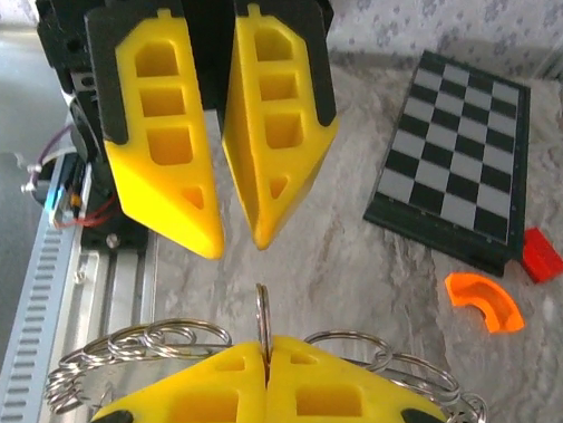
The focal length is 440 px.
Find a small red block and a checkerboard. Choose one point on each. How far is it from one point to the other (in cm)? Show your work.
Small red block: pixel (543, 263), depth ≈ 50.5 cm
Checkerboard: pixel (454, 165), depth ≈ 56.7 cm
Gap in the image plane ≈ 14.3 cm
Depth gap = 56.7 - 50.5 = 6.2 cm
Distance = √(gap in the image plane² + depth gap²) = √(14.3² + 6.2²) = 15.6 cm
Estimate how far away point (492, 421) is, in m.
0.42
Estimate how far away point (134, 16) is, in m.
0.12
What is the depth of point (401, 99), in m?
0.70
